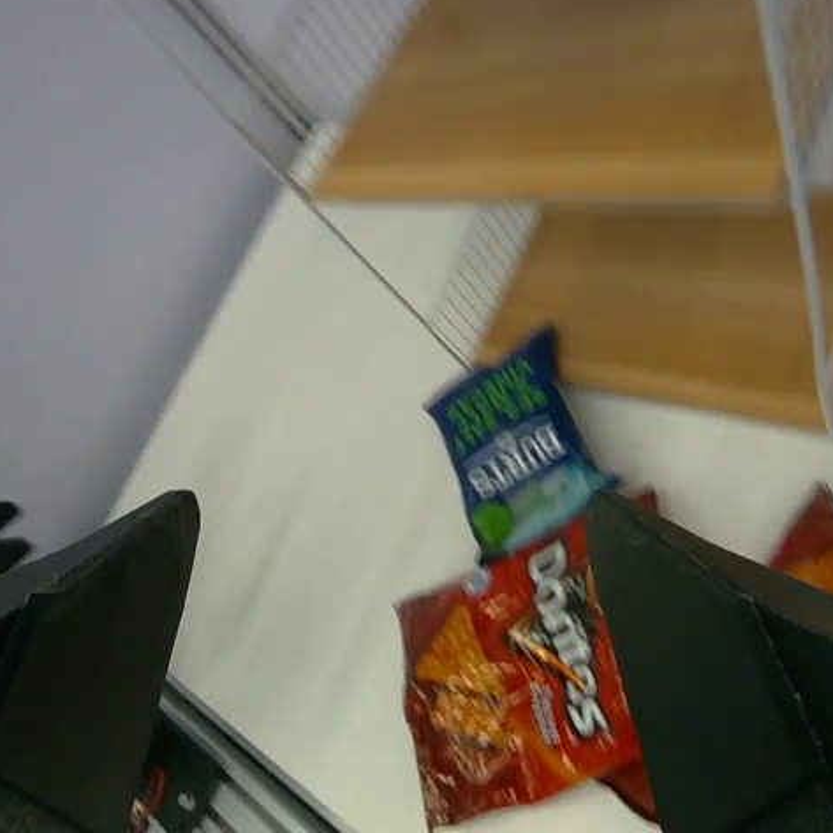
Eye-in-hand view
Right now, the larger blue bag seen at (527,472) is 37.8 cm from the gripper tips.
